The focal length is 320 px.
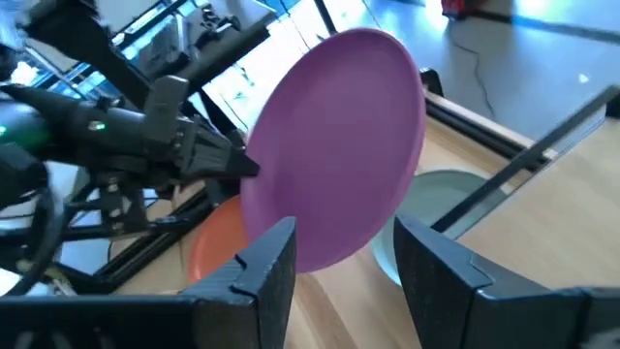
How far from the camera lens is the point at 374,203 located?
0.20m

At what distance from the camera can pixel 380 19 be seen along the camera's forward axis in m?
2.65

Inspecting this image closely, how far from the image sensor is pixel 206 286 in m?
0.06

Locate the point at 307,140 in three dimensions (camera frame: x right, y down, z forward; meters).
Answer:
(-0.008, -0.033, 0.291)

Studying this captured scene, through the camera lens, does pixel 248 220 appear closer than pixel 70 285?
Yes

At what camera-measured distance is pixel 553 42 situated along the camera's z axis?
1666 mm

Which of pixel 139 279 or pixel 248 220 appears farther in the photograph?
pixel 139 279

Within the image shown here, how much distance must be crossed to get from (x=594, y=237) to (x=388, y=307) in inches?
9.41

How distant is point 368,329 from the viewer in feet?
1.28

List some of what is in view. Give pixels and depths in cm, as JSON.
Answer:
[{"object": "purple plate", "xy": [338, 145], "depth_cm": 25.3}]

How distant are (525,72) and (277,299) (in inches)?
78.39

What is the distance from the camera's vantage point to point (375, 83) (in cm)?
23.5

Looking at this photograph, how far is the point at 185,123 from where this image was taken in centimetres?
26.5

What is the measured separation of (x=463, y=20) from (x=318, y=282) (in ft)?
7.54

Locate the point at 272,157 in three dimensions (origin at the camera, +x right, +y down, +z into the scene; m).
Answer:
(-0.045, -0.018, 0.324)

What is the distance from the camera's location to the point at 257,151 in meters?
0.33

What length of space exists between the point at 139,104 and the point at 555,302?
57.0 centimetres

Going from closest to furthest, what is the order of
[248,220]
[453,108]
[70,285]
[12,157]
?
[12,157], [248,220], [453,108], [70,285]
